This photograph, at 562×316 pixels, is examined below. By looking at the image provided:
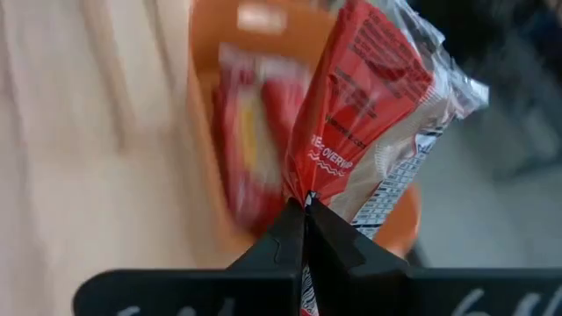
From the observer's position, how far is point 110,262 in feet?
0.790

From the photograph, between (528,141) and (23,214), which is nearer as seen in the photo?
(23,214)

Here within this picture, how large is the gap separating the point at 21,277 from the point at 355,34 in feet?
0.919

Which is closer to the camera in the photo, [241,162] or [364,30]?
[364,30]

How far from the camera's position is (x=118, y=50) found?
310 millimetres

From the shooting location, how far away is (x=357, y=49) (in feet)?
0.337

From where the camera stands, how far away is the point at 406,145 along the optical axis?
119mm

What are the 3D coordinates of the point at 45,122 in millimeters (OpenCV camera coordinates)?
(-211, -33, 254)

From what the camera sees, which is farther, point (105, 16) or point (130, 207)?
point (105, 16)

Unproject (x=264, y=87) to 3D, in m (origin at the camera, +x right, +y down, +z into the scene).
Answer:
(-0.014, -0.073, 0.288)

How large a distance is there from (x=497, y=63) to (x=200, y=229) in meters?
2.795

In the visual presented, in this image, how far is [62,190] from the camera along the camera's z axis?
0.793 ft

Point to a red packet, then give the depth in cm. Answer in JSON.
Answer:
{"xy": [373, 115], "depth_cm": 10.9}

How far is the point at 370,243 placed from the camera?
6.9cm

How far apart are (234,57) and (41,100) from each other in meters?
0.185

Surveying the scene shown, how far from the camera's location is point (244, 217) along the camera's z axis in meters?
0.262

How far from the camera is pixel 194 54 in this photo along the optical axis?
0.311m

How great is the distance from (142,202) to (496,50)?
2.751m
